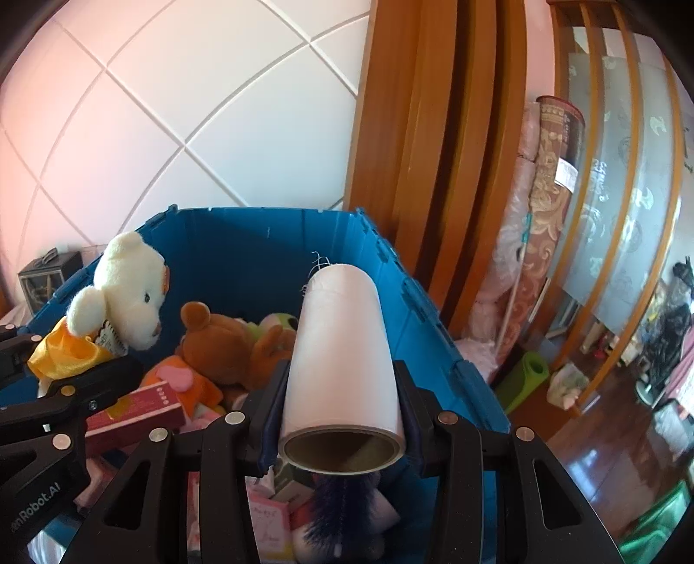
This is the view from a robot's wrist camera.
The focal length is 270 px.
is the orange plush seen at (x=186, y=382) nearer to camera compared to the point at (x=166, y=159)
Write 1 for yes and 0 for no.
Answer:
1
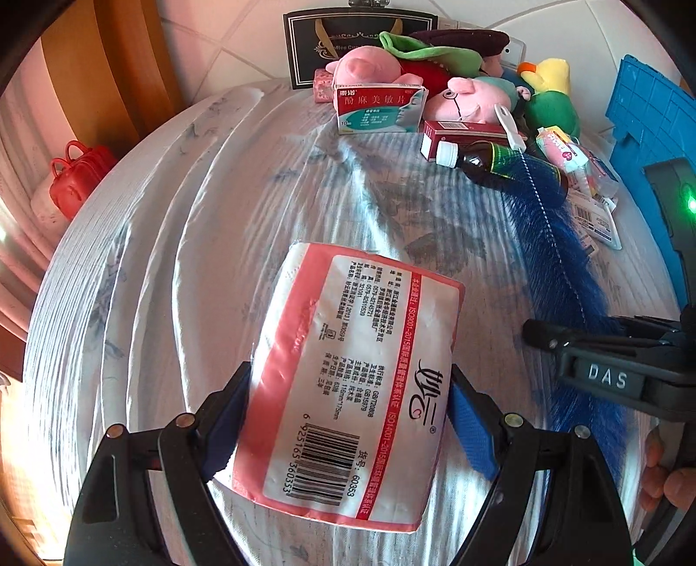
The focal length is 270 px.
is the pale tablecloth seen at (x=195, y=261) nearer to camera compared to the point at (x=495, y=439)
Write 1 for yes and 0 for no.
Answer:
0
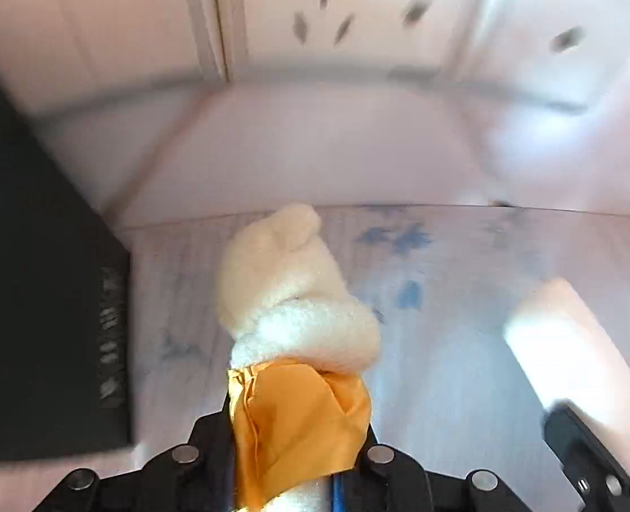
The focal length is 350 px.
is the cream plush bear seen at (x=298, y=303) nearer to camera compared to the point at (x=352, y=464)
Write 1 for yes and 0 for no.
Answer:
0
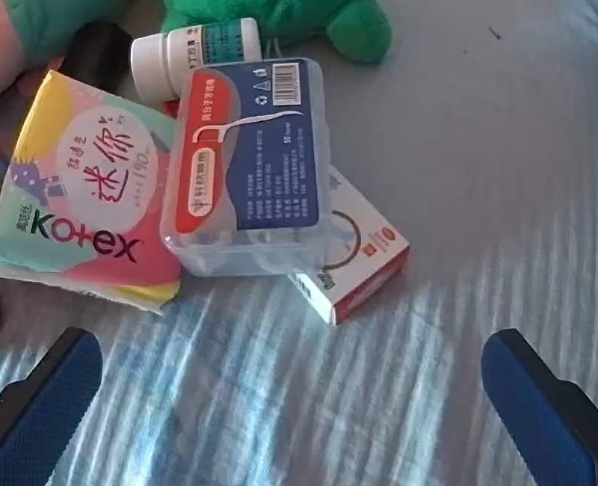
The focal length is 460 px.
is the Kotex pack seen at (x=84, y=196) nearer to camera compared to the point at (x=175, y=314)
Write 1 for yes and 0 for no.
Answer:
1
